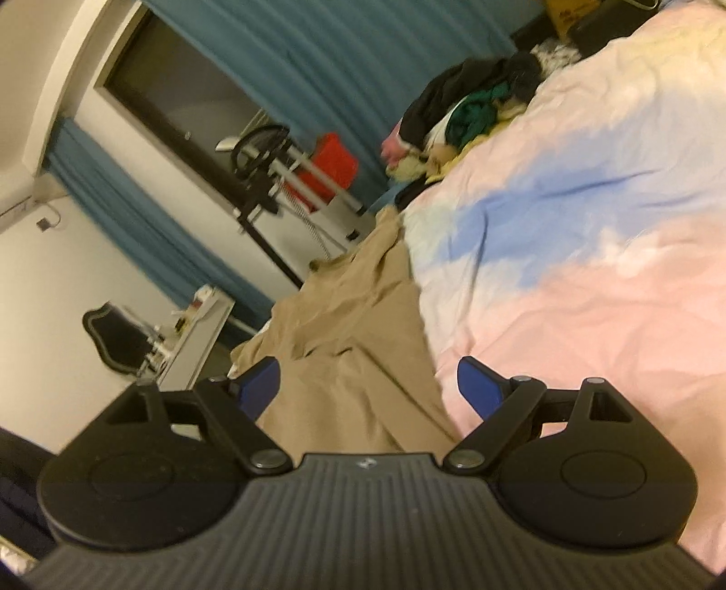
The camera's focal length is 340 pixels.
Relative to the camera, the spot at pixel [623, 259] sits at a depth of 23.3 cm.
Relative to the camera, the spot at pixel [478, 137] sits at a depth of 103.6 cm.
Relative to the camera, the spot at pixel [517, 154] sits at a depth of 45.5 cm.
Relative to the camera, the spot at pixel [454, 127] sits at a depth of 104.7 cm.
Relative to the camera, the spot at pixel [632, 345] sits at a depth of 18.6 cm.
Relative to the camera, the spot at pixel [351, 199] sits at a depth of 135.1 cm.
